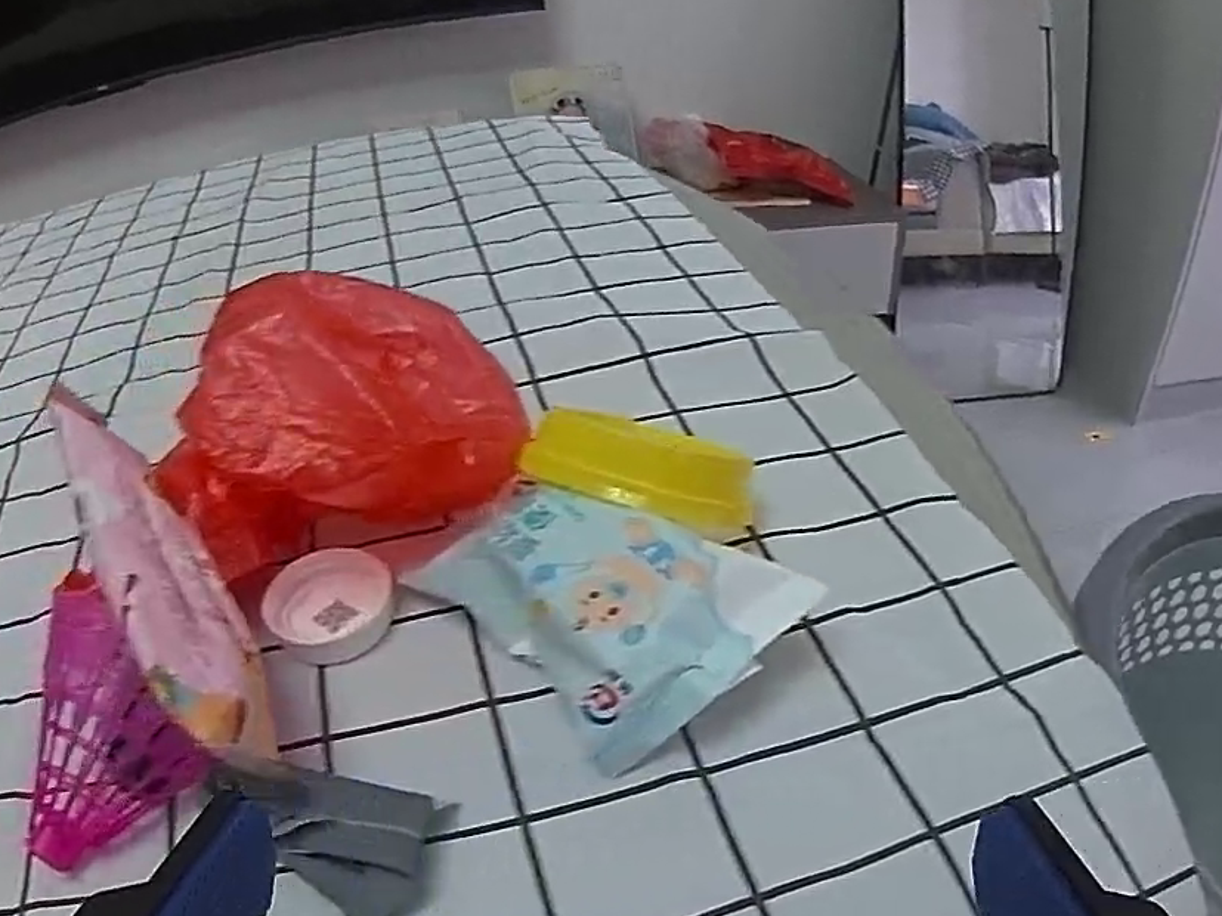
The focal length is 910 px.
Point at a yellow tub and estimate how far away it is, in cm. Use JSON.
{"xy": [642, 467], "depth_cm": 24.9}
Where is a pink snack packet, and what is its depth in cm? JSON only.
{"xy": [161, 582], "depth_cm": 20.1}
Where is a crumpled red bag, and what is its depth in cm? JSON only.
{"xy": [353, 390], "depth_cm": 23.3}
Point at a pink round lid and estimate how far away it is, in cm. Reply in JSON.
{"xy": [327, 605], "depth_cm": 26.6}
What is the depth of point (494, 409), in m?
0.262
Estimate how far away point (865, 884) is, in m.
0.200
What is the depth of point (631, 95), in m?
1.420
